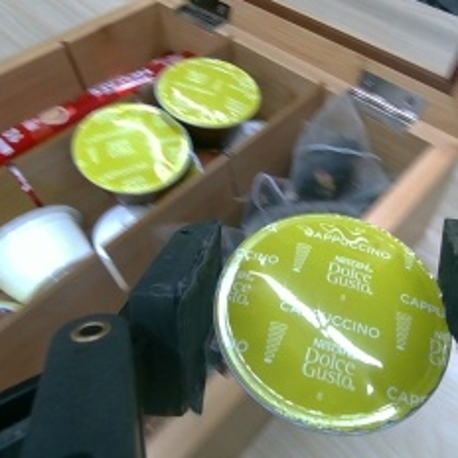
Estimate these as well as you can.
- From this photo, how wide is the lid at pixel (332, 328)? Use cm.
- Approximately 5.1 cm.
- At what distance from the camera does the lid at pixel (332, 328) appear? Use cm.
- Approximately 9.3 cm.
